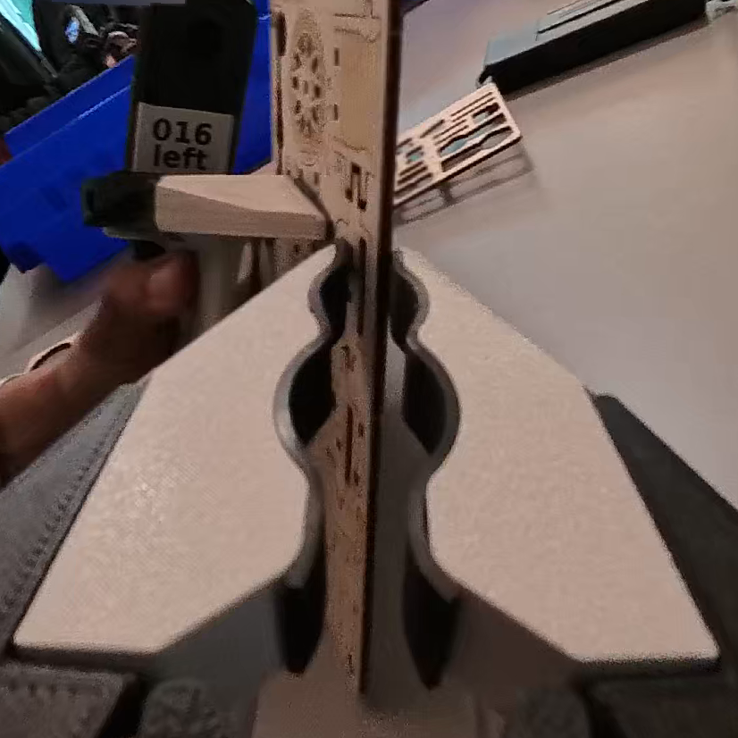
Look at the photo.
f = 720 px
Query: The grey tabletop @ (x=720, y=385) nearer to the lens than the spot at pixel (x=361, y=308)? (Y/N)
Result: N
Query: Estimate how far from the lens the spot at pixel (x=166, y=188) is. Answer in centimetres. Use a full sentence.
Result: The camera sees the spot at pixel (x=166, y=188) at a depth of 19.4 cm.
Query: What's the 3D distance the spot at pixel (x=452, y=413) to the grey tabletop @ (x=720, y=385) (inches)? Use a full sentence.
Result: Going straight from the spot at pixel (x=452, y=413) to the grey tabletop @ (x=720, y=385) covers 5.8 in.
